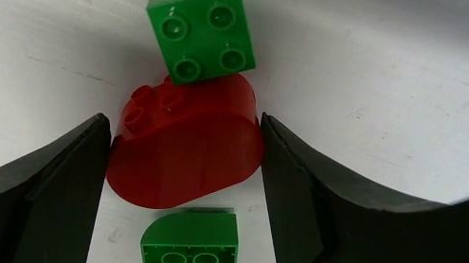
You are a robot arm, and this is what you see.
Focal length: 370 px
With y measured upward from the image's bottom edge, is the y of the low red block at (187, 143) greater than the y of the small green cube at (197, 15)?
no

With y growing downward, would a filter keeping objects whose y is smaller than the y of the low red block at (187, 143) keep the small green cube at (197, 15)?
yes

